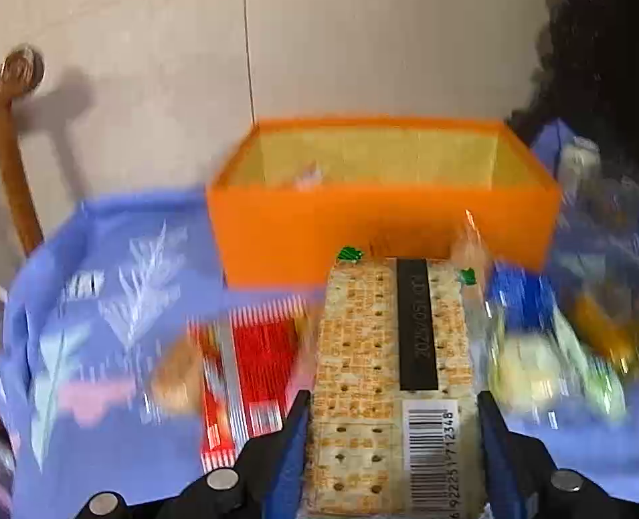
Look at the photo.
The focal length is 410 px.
Prompt: Give the range difference of the spot at pixel [516, 198] relative to the spot at pixel [571, 461]. Reply in plain English.
Response: 10.3 centimeters.

Prompt: nearer the camera? the spot at pixel [45, 351] or the spot at pixel [607, 101]
Reply in plain English.
Response: It's the spot at pixel [45, 351].

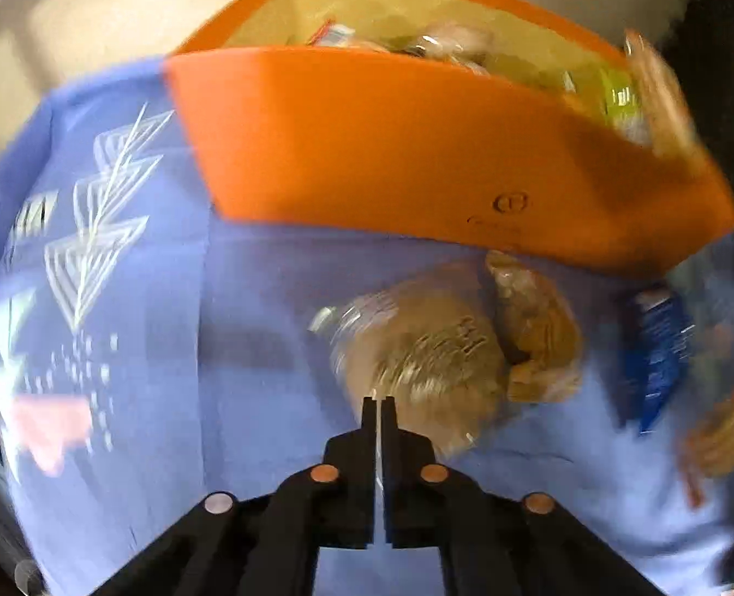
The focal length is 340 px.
Prompt: Give the range difference of the spot at pixel [149, 443] relative to the spot at pixel [271, 56]. Reply in plain English.
Response: 3.8 centimeters.

Prompt: nearer the camera? the spot at pixel [350, 152] or the spot at pixel [526, 89]
Reply in plain English.
Response: It's the spot at pixel [526, 89].

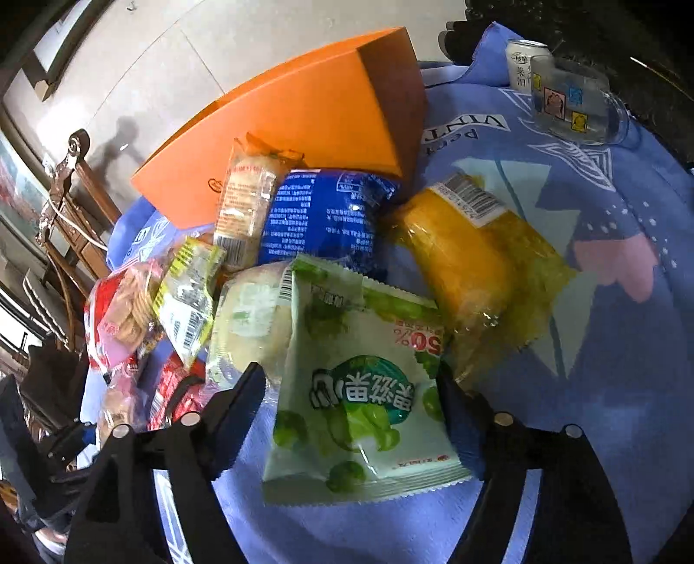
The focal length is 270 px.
Prompt: Give the range difference of the spot at pixel [145, 206] relative to the spot at pixel [232, 484]. Reply in plain English.
Response: 34.0 centimeters.

Prompt: nearer the camera? the spot at pixel [308, 454] or the spot at pixel [495, 374]
Reply in plain English.
Response: It's the spot at pixel [308, 454].

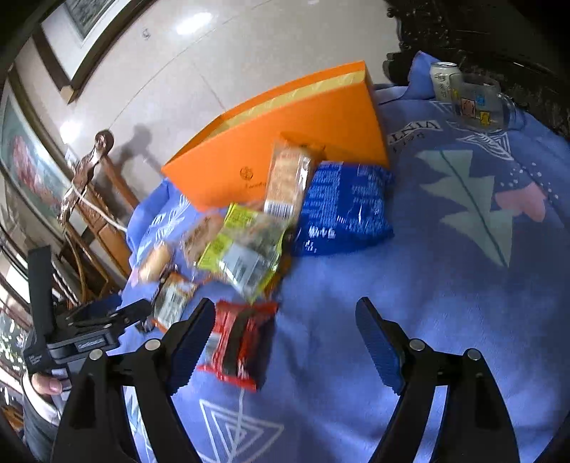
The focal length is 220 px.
Prompt: Give the range difference of the spot at pixel [117, 246] relative to the spot at pixel [410, 317]. Reply in plain English.
Response: 49.7 centimeters.

Prompt: nearer the camera? the spot at pixel [404, 225] or the spot at pixel [125, 190]
Reply in plain English.
Response: It's the spot at pixel [404, 225].

